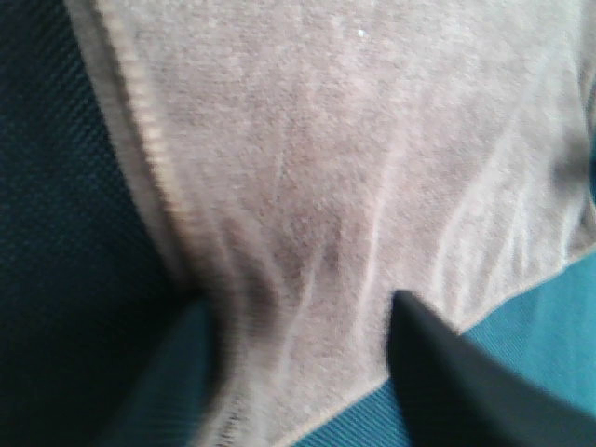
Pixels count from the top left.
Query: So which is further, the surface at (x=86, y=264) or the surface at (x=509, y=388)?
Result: The surface at (x=86, y=264).
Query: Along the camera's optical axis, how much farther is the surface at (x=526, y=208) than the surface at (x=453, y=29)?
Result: 62 millimetres.
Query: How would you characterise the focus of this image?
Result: Soft overall, with the gripper fingers strongly blurred
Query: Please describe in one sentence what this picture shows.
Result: A wrinkled, pale pinkish-beige cloth lies on a dark blue-green textured surface, with two blurred dark gripper fingers at the lower edge of the view.
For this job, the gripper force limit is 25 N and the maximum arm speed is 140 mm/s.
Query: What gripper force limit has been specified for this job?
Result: 25 N
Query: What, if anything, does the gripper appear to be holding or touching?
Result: Apparently the pale pinkish cloth
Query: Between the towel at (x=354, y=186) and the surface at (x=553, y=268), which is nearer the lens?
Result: The towel at (x=354, y=186).
